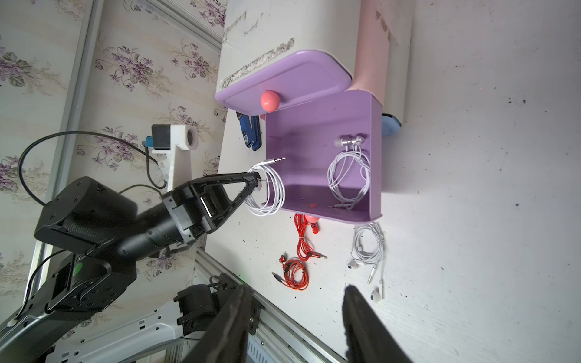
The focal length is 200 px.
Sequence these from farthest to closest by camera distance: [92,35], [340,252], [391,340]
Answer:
[92,35]
[340,252]
[391,340]

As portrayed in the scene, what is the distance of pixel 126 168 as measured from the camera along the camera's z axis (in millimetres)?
621

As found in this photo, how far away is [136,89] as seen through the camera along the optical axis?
62.5 centimetres

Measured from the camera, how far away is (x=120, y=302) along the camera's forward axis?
0.629 metres

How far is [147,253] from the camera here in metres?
0.271

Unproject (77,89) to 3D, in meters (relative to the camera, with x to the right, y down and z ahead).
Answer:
(-0.546, -0.215, 0.519)

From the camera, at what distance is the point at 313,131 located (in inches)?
13.40

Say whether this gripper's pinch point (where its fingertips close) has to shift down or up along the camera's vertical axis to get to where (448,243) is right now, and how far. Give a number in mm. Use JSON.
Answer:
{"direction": "down", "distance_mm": 25}

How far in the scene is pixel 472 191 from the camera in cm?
25.3

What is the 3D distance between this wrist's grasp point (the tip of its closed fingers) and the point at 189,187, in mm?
201

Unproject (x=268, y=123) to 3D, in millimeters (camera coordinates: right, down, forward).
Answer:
(-40, -94, 363)

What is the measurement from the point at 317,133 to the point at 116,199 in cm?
28.3

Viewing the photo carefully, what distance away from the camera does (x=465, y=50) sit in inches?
10.97

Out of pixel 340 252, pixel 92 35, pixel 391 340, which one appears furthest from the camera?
pixel 92 35

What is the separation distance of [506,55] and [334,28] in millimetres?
237

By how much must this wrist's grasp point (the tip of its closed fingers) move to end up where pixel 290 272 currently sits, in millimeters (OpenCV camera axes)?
(-1, 131, 335)

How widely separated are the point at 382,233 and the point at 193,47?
0.821 meters

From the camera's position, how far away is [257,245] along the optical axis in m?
0.523

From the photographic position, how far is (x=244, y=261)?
55.0 centimetres

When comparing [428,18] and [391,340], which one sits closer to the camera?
[391,340]

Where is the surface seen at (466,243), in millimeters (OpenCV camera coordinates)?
(215, 72, 250)

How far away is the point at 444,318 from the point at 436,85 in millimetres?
294

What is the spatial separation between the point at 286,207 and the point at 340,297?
0.178 meters

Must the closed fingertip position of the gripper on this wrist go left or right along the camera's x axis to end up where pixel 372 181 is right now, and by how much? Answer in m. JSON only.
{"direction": "right", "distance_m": 0.093}

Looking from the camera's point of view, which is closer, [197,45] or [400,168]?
[400,168]

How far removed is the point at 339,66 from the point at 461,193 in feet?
0.721

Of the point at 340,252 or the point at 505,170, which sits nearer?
the point at 505,170
